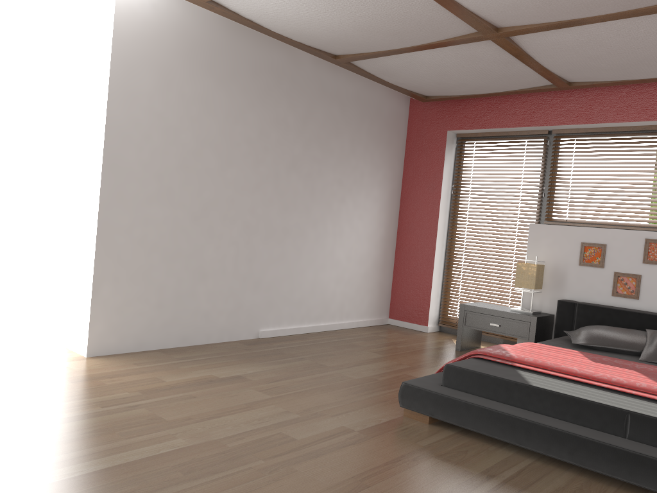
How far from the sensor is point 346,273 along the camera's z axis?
5636 millimetres

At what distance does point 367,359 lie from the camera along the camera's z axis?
4.41 m

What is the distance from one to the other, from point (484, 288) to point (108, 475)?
436cm

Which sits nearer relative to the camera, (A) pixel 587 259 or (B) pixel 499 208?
(A) pixel 587 259

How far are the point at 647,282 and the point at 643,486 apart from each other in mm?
2615

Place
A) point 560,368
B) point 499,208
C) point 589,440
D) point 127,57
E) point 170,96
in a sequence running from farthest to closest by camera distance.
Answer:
1. point 499,208
2. point 170,96
3. point 127,57
4. point 560,368
5. point 589,440

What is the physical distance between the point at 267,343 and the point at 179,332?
76cm

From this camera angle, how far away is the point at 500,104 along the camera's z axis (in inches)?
217

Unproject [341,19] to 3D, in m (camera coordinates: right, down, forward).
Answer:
(0.08, -1.45, 3.64)

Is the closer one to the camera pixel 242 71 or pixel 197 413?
pixel 197 413

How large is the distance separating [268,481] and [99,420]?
0.96 meters

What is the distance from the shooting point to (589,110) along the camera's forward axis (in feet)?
16.3

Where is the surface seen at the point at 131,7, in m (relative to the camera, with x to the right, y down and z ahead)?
(-1.29, -1.56, 3.71)

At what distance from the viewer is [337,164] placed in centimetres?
539

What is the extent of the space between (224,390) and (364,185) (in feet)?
9.83

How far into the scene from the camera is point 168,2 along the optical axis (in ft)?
12.8

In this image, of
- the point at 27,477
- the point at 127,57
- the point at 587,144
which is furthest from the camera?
the point at 587,144

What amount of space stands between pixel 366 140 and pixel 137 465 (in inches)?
162

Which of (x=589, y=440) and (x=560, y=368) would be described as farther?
(x=560, y=368)

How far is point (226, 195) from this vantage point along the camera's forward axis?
4.44 meters

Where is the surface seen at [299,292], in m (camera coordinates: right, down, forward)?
(-0.26, 0.42, 5.16)

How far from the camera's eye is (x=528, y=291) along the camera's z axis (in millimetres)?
4847

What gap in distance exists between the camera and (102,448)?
2334mm
